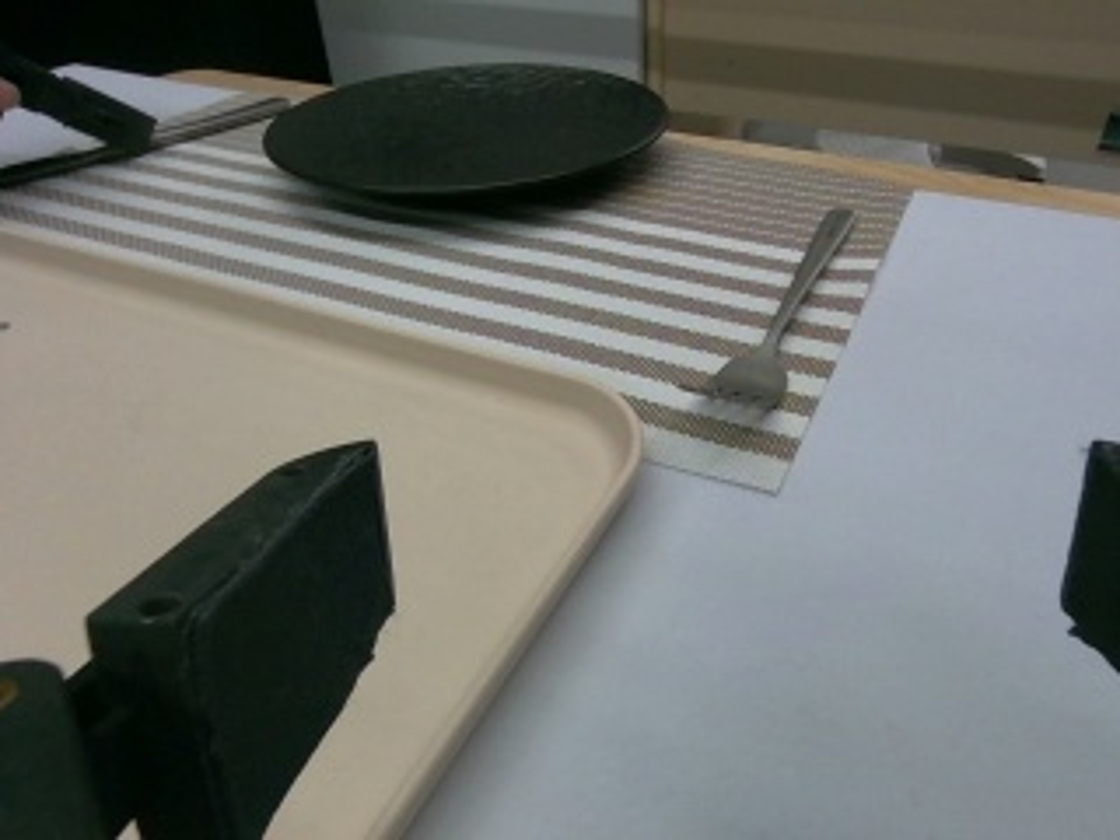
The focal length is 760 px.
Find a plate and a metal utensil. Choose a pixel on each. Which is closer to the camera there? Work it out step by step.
Plate: pixel (470, 131), depth: about 42.3 cm
Metal utensil: pixel (747, 383), depth: about 25.0 cm
Comparison: 25.0 < 42.3
Answer: metal utensil
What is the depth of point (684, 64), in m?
1.40
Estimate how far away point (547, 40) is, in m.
1.44
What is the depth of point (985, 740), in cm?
15.4
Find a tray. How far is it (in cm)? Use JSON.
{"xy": [131, 383], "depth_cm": 24.7}
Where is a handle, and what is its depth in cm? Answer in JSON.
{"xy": [834, 225], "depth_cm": 34.1}
